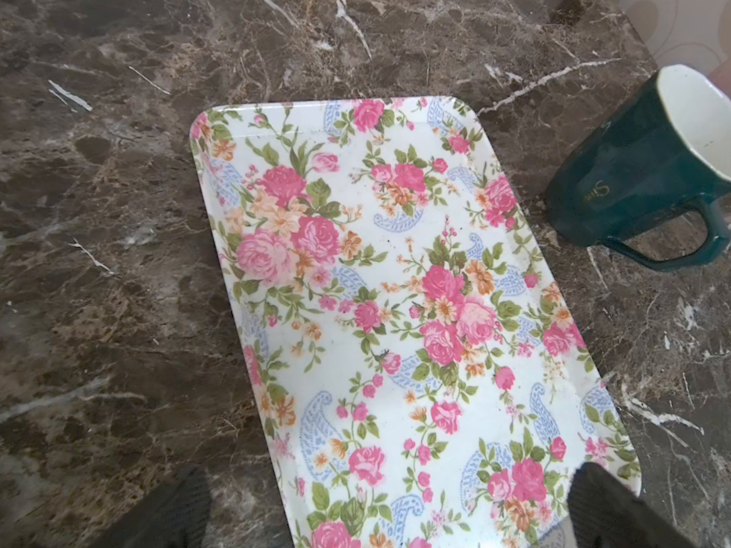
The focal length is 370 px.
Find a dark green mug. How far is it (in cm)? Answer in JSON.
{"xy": [672, 153], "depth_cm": 21.4}
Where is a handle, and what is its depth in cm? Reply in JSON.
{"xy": [716, 242], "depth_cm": 21.5}
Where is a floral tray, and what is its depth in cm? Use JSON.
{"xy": [434, 401], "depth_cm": 22.1}
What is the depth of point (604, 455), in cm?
25.1
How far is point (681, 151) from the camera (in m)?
0.21
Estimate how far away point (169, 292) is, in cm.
19.4
